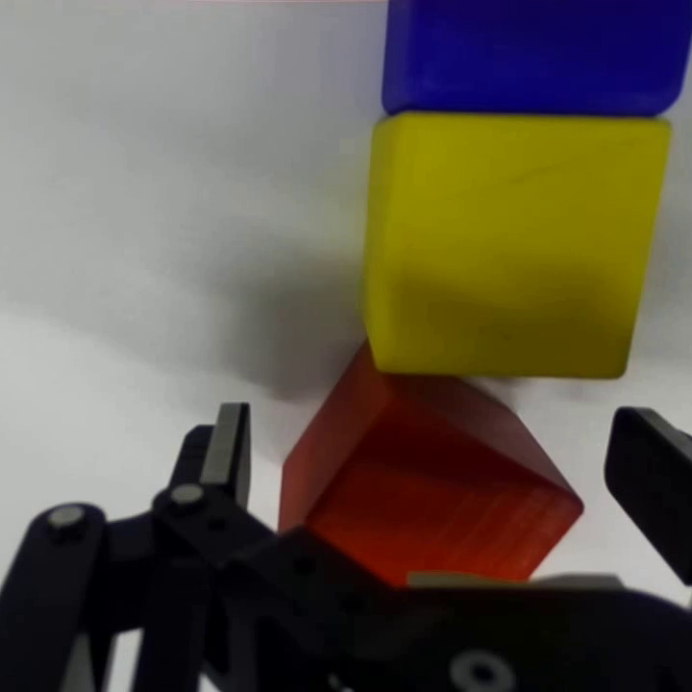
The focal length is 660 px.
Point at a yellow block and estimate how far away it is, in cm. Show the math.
Location: (511, 195)
Edge pixels: (511, 375), (519, 115)
Span in the image = sqrt((519 - 511)^2 + (375 - 115)^2) = 260 px
True span: about 4.9 cm
Depth = focal length * true span / span in the image = 660 * 4.9 / 260 = 12.4 cm
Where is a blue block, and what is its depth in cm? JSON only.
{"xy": [485, 56], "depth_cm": 11.4}
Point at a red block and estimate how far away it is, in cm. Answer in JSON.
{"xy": [426, 483], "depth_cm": 13.9}
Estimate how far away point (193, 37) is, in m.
0.16
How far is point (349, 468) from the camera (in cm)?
13.9
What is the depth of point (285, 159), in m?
0.17
